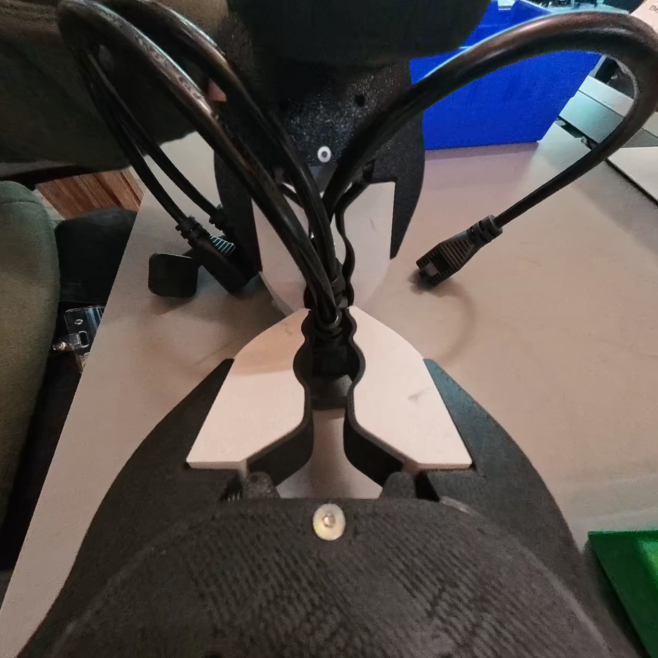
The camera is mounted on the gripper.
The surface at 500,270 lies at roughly 10 inches from the camera.
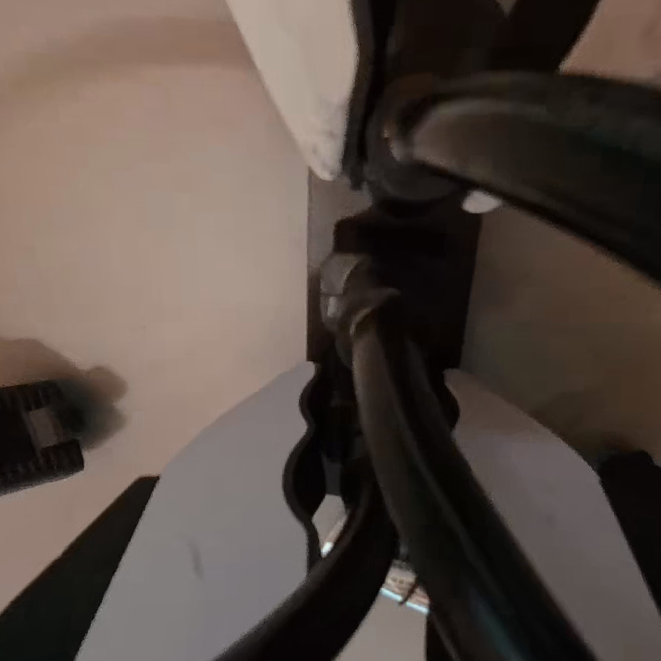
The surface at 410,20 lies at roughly 5 inches from the camera.
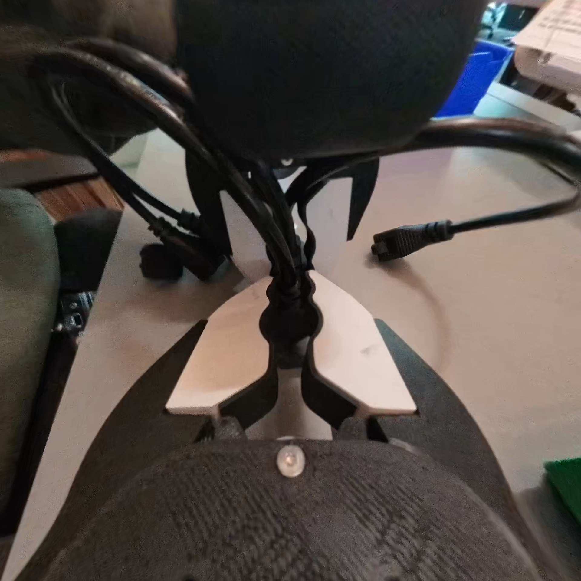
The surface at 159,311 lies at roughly 9 inches from the camera.
